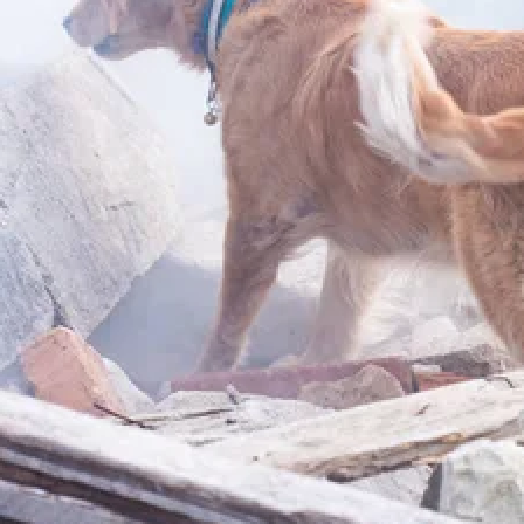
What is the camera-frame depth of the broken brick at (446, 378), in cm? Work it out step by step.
Opposite edges: (415, 388), (474, 378)
Actual size across the view ~ 16.9 cm
Size in the image = sqrt((474 - 415)**2 + (388 - 378)**2) = 60 px
Focal length ~ 1340 px
Depth = focal length * actual size / size in the image = 1340 * 16.9 / 60 = 377.4 cm
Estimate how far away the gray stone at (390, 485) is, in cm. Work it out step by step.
Opposite edges: (347, 483), (421, 505)
Actual size across the view ~ 15.6 cm
Size in the image = sqrt((421 - 347)**2 + (505 - 483)**2) = 77 px
Depth = focal length * actual size / size in the image = 1340 * 15.6 / 77 = 271.5 cm
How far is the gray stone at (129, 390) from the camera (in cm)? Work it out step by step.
Opposite edges: (101, 358), (154, 412)
Actual size across the view ~ 23.5 cm
Size in the image = sqrt((154 - 101)**2 + (412 - 358)**2) = 76 px
Depth = focal length * actual size / size in the image = 1340 * 23.5 / 76 = 414.3 cm
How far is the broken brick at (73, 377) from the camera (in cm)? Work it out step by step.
Opposite edges: (57, 326), (104, 415)
Actual size across the view ~ 30.1 cm
Size in the image = sqrt((104 - 57)**2 + (415 - 326)**2) = 101 px
Depth = focal length * actual size / size in the image = 1340 * 30.1 / 101 = 399.3 cm
